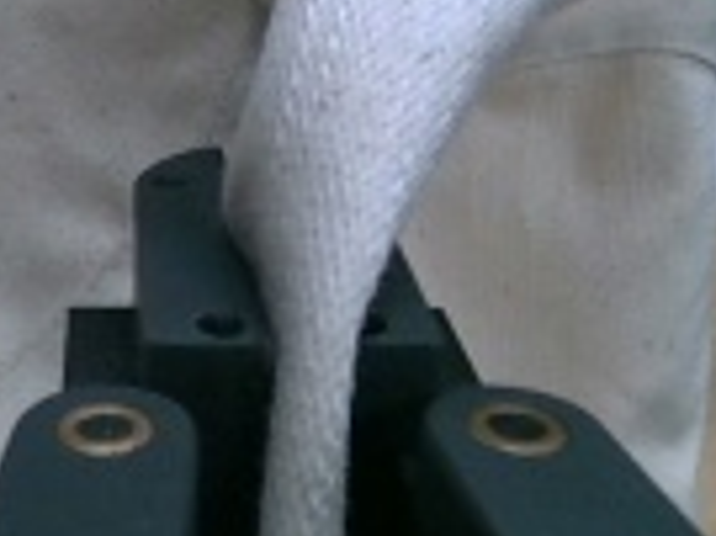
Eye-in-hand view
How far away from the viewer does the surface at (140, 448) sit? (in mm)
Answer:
70 mm
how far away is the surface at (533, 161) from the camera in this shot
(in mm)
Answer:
171 mm
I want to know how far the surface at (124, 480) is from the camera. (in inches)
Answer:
2.6 in
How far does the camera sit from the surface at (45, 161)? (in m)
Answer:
0.154 m
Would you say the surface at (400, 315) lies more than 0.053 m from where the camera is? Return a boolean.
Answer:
true
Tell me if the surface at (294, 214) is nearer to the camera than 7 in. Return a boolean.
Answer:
true
